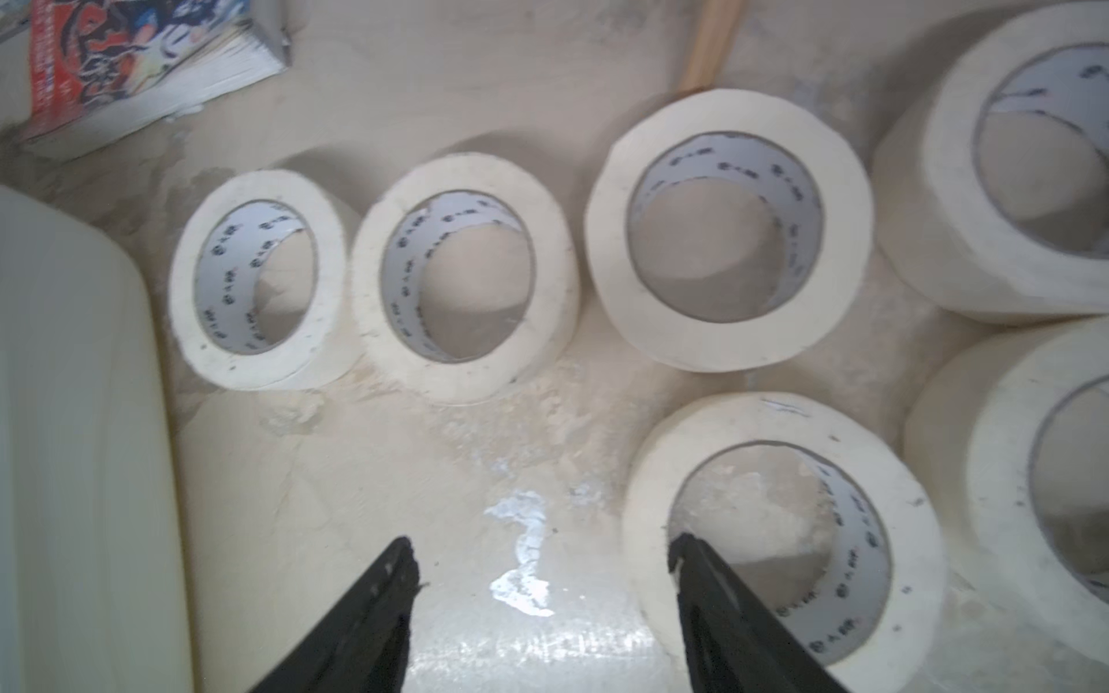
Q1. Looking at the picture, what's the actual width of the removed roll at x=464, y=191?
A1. ~11.4 centimetres

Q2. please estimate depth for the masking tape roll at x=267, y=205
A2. ~22.0 centimetres

